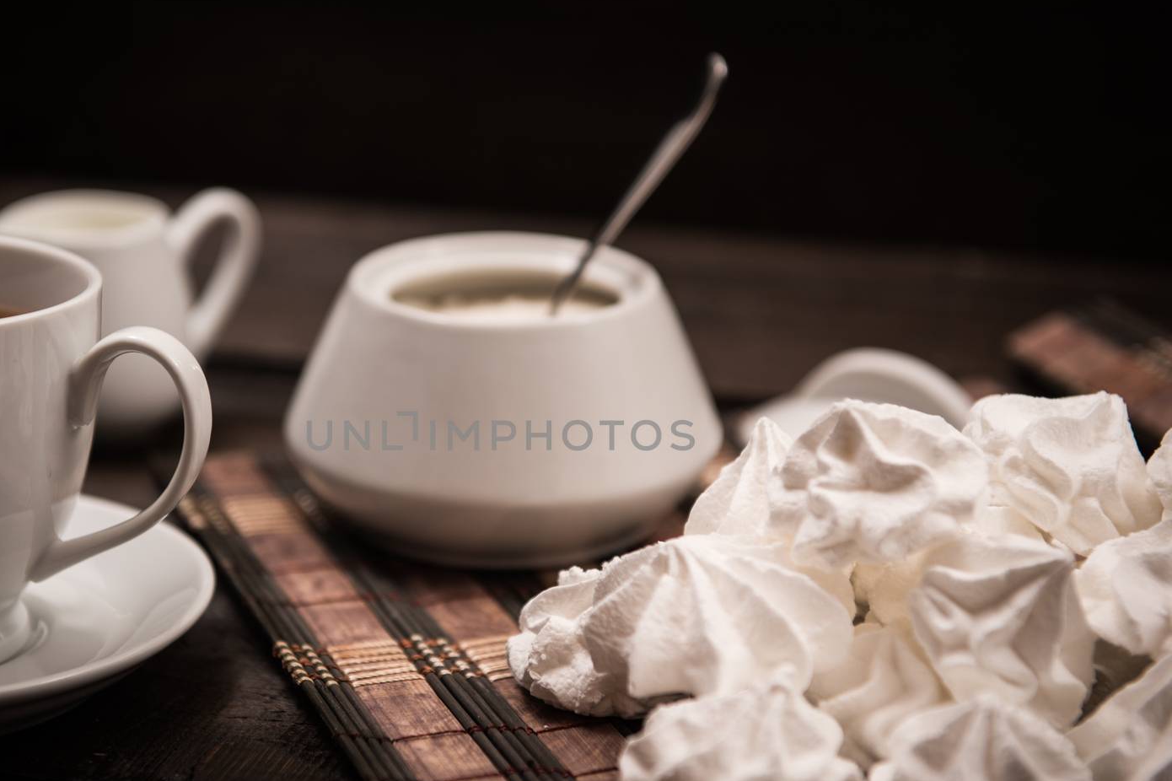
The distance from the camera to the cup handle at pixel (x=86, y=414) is 440 mm.
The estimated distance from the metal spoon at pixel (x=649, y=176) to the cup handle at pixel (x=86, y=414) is 160 mm.
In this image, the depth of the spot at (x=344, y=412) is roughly 504 mm.
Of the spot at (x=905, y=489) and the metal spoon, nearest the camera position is the spot at (x=905, y=489).
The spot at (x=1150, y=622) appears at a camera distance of 409 mm.
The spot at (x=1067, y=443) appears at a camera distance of 436 mm.
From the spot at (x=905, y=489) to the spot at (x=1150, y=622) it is 53 mm.
